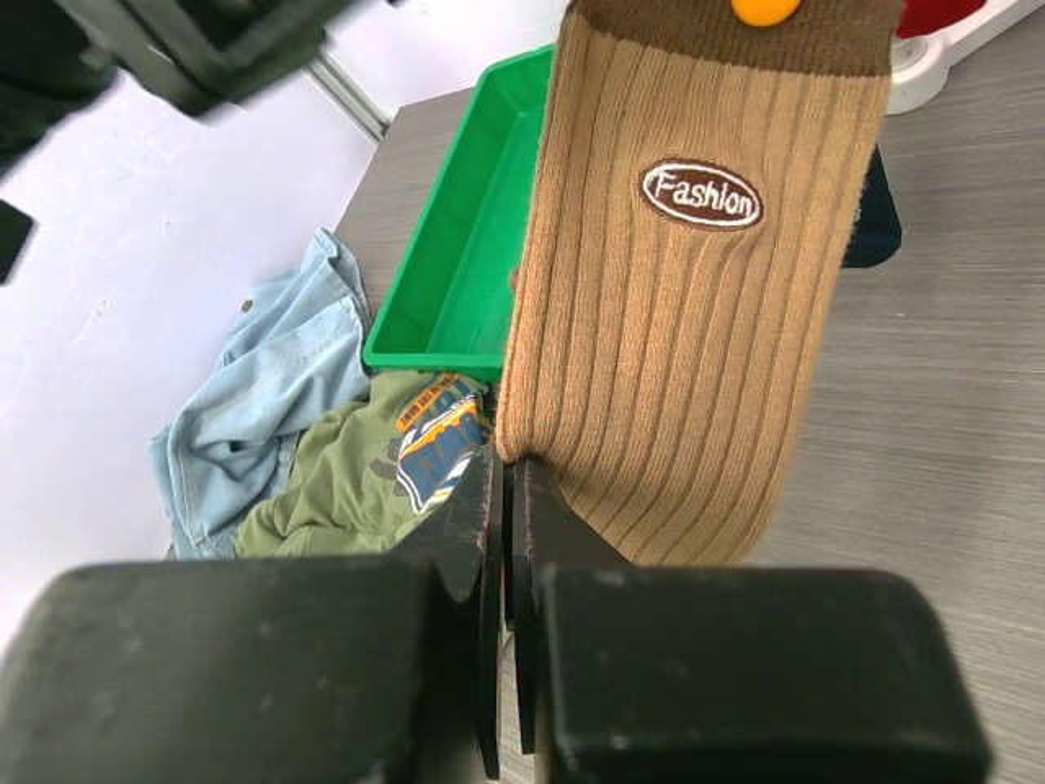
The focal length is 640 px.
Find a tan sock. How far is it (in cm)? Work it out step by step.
Position in the image: (709, 139)
Opposite edges: (528, 240), (832, 292)
Apparent size = sqrt((832 - 528)**2 + (292 - 240)**2) = 308 px
True size ~ 6.8 cm
Distance = focal length * true size / apparent size = 640 * 6.8 / 308 = 14.1 cm
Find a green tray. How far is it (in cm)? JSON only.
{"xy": [444, 319], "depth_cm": 63.7}
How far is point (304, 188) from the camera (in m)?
0.889
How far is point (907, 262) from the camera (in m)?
0.408
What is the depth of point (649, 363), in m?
0.138
